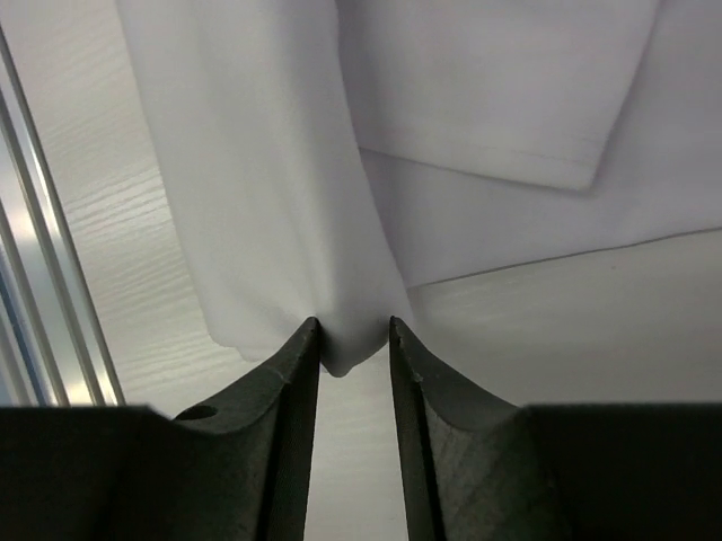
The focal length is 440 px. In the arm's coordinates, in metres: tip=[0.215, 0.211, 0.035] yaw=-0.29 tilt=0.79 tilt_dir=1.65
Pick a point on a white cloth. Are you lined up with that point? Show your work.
White cloth: pixel (500, 89)
Spot straight below the gripper: (357, 330)
Error right in the image: about 0.044 m
Error up in the image: about 0.081 m
Image right, in the arm's axes = (cos(yaw), sin(yaw)) = (cos(-0.29), sin(-0.29)) = (0.958, -0.286)
Image up, in the arm's axes = (-sin(yaw), cos(yaw)) = (0.286, 0.958)
Move = error right * image right + error up * image up = 0.044 * (0.958, -0.286) + 0.081 * (0.286, 0.958) = (0.065, 0.065) m
Target = tip + move = (0.215, 0.211) + (0.065, 0.065) = (0.280, 0.276) m
Distance to move = sqrt(0.065^2 + 0.065^2) = 0.092 m
Lined up (within 0.02 m)? 0.092 >= 0.02, so no
